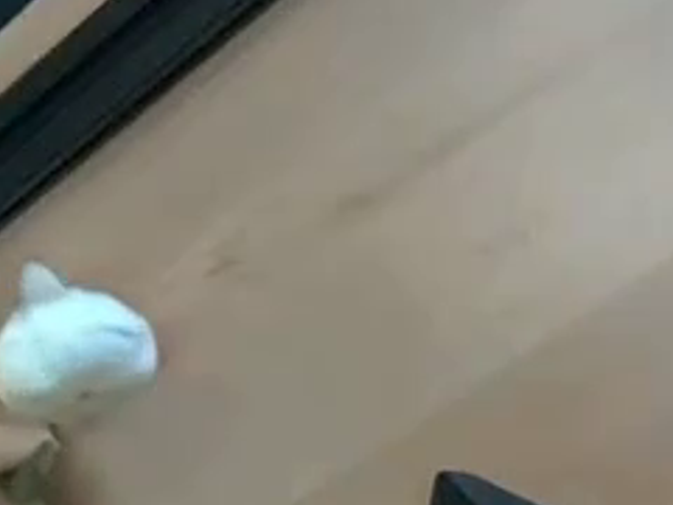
[request] Say the depth of the spot at pixel <621, 228>.
(1) 21 cm
(2) 11 cm
[reply] (1)
[request] What's the as-the-crow-flies distance from the spot at pixel <520, 91> to the spot at pixel <256, 178>?
(1) 13 cm
(2) 3 cm
(3) 6 cm
[reply] (3)
[request] The spot at pixel <621, 228> and the spot at pixel <147, 158>: distance?
(1) 20 cm
(2) 11 cm
[reply] (2)
[request] How far off is the spot at pixel <399, 231> from whoever took this picture?
(1) 22 cm
(2) 46 cm
[reply] (1)
[request] How far back from the lens is the spot at pixel <256, 178>?
(1) 31 cm
(2) 22 cm
[reply] (2)
[request] Say the depth of the spot at pixel <551, 408>.
(1) 13 cm
(2) 22 cm
[reply] (2)
[request] Let me know the depth of the spot at pixel <318, 63>.
(1) 21 cm
(2) 43 cm
(3) 178 cm
(4) 88 cm
[reply] (1)
